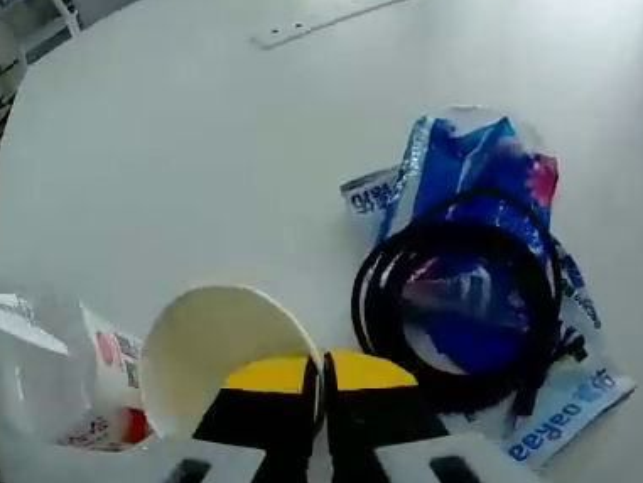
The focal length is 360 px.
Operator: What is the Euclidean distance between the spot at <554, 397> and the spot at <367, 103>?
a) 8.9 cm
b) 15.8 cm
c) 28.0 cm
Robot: c
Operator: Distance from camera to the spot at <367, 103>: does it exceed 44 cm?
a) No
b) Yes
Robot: a
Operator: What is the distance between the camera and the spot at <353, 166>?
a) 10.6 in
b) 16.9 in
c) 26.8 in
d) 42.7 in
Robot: a
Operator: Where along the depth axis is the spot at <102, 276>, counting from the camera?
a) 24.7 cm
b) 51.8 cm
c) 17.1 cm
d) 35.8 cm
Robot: a
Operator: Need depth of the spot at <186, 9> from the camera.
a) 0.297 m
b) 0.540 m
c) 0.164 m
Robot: b
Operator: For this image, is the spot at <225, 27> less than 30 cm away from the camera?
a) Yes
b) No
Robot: b
